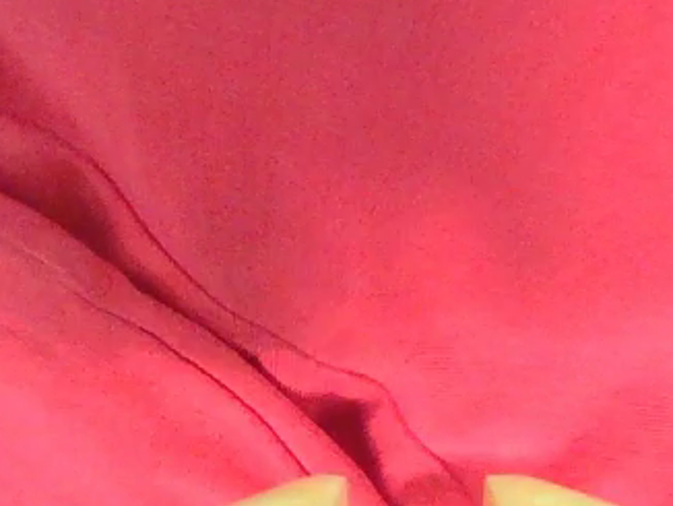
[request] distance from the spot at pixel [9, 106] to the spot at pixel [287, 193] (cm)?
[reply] 3.9 centimetres
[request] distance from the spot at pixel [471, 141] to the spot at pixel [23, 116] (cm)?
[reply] 6.0 centimetres
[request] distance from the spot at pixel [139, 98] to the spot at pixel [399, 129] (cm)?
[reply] 3.4 centimetres
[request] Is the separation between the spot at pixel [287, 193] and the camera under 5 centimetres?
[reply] no
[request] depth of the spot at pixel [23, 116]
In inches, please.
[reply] About 4.4 inches from the camera.
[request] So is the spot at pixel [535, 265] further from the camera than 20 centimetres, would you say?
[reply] no
